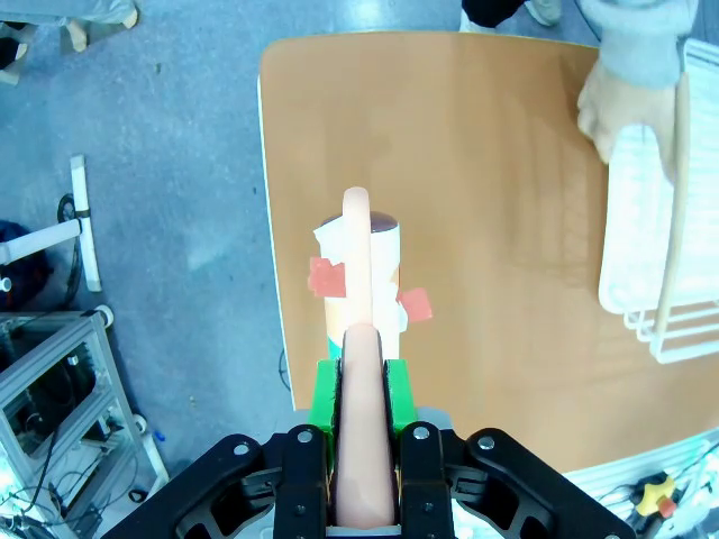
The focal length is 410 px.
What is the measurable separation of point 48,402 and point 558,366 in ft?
5.31

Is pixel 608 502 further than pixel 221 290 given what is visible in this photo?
No

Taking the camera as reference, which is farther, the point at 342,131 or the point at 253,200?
the point at 253,200

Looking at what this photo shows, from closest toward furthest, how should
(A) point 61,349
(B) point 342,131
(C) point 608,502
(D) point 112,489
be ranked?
(B) point 342,131, (C) point 608,502, (A) point 61,349, (D) point 112,489

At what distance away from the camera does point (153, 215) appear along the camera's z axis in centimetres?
136.4

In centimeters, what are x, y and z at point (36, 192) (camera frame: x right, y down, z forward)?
(-138.7, -35.9, 133.8)

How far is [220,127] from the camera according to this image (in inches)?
50.12

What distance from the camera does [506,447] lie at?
104 mm

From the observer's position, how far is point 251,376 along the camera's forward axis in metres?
1.53

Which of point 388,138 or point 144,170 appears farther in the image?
point 144,170

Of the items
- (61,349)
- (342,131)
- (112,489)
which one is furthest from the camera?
(112,489)

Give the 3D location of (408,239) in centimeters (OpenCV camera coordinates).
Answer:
(5.3, -3.9, 43.1)

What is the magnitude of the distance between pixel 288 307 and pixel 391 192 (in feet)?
0.56

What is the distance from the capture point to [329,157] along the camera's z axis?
0.41m

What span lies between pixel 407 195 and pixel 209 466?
0.36 meters

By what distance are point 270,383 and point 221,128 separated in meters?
0.97

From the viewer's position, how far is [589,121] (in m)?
0.36

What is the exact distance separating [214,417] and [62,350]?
2.294 feet

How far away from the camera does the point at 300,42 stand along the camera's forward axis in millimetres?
381

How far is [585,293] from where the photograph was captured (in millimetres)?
444

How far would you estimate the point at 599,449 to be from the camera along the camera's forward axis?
1.690ft

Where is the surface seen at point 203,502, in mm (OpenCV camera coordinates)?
(-39, 58, 88)

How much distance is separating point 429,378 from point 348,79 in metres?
0.35
